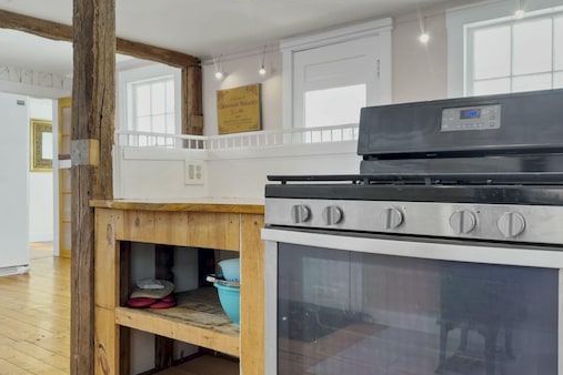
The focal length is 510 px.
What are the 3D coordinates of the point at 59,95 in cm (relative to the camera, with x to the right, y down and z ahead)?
(-268, -111, 608)

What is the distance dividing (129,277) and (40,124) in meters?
6.83

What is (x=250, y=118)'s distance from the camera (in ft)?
15.8

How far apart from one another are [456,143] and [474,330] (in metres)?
0.82

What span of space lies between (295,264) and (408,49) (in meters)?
3.04

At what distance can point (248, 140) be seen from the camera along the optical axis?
4.65 m

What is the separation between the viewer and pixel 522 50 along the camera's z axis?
350cm

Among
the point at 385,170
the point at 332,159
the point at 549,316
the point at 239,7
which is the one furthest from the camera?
the point at 239,7

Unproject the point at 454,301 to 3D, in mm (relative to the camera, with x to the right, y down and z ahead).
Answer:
(352, 232, 1053)

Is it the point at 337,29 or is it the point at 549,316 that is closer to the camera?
the point at 549,316

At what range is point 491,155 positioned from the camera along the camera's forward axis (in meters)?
1.64

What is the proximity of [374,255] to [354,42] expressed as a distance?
3.34m

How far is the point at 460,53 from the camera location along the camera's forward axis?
369cm

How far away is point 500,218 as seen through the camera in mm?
1003

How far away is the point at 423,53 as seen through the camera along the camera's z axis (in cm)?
386

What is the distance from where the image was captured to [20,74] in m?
5.77

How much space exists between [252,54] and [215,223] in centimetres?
353

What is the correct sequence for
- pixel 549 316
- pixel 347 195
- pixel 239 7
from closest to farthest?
1. pixel 549 316
2. pixel 347 195
3. pixel 239 7

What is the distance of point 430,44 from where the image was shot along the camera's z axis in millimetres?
3829

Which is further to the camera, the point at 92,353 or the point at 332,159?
the point at 332,159

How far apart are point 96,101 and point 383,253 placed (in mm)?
1366

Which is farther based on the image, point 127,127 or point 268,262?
point 127,127

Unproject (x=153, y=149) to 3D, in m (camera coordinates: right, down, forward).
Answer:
(-0.65, -0.20, 2.59)
